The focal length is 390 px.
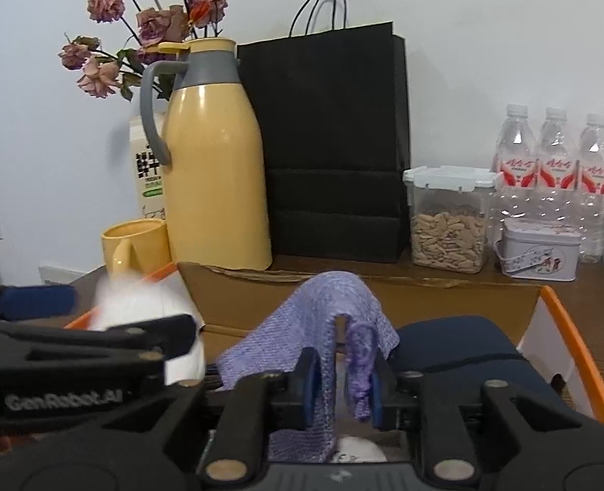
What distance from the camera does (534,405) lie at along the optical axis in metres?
0.070

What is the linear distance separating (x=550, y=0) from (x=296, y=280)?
573mm

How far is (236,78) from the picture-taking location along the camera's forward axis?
463 millimetres

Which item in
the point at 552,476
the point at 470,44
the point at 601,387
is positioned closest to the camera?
the point at 552,476

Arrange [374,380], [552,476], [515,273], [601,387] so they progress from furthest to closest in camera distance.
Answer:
[515,273], [601,387], [374,380], [552,476]

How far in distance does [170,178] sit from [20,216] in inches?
43.95

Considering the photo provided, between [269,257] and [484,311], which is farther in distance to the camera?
[269,257]

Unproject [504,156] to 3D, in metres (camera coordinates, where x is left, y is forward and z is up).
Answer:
(-0.287, 0.491, 0.131)

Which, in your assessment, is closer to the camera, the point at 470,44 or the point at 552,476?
the point at 552,476

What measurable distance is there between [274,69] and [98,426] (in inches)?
21.86

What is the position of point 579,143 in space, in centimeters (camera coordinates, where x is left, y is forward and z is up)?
(-41.0, 45.8, 16.1)

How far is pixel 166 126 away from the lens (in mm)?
448

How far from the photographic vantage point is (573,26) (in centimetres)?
41.8

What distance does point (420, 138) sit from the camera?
1.901ft

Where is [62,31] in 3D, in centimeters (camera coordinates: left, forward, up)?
(70.8, 83.4, 61.9)

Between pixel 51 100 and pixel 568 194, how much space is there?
127.4 cm

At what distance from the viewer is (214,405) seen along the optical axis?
87 mm

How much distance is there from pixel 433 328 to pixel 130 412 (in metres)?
0.172

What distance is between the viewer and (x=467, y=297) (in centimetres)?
27.7

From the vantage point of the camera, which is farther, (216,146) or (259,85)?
(259,85)

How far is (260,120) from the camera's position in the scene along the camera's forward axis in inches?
22.35

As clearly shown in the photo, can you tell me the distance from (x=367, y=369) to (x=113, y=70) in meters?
0.616

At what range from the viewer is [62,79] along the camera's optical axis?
34.48 inches
